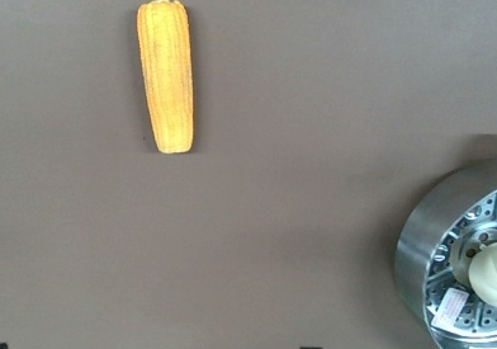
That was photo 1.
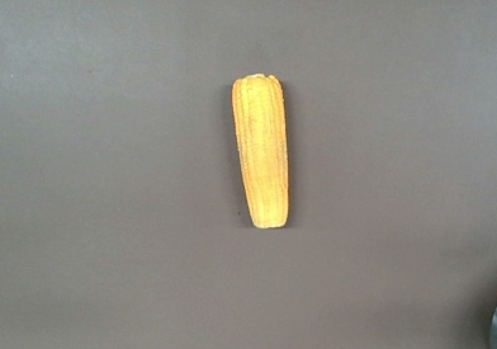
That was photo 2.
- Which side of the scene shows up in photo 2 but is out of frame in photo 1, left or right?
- left
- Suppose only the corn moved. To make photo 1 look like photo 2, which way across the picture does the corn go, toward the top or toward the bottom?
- toward the bottom
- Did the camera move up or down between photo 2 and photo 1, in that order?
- down
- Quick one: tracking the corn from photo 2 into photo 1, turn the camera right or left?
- left
